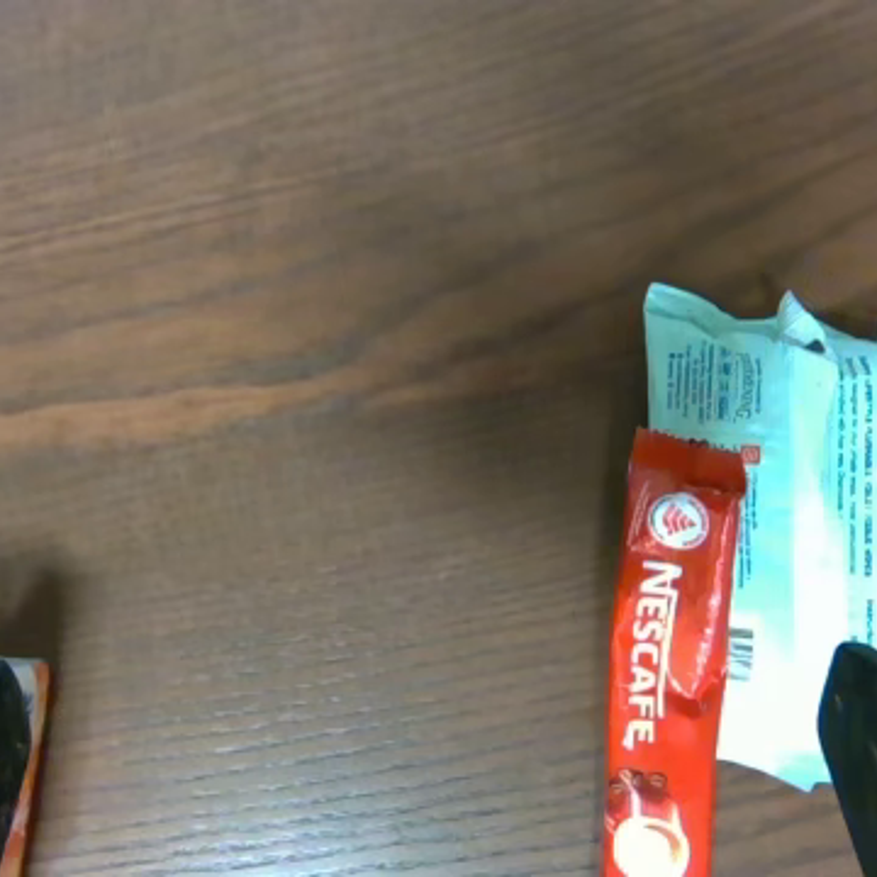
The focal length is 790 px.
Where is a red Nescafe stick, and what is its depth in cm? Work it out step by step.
Pixel: (671, 658)
Edge pixels: (609, 651), (725, 661)
Size in the image = sqrt((725 - 609)**2 + (661 - 651)**2) = 116 px
Physical size ~ 2.9 cm
Depth = focal length * physical size / size in the image = 790 * 2.9 / 116 = 19.8 cm
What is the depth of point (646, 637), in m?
0.200
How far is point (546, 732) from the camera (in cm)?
22.4
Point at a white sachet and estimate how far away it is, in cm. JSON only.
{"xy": [844, 549], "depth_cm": 20.3}
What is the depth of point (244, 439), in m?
0.256
